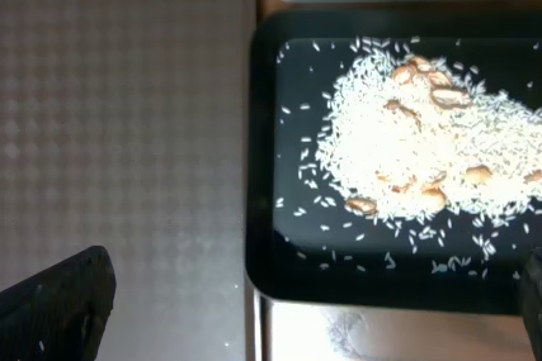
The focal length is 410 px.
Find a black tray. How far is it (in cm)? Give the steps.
Position in the image: (536, 47)
Endpoints: (474, 312), (479, 16)
Apparent size = sqrt((479 - 474)^2 + (312 - 16)^2) = 296 px
Actual size: about 18.7 cm
Depth = focal length * actual size / apparent size = 410 * 18.7 / 296 = 25.9 cm
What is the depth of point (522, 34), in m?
0.273
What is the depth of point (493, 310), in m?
0.251
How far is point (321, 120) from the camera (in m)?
0.294
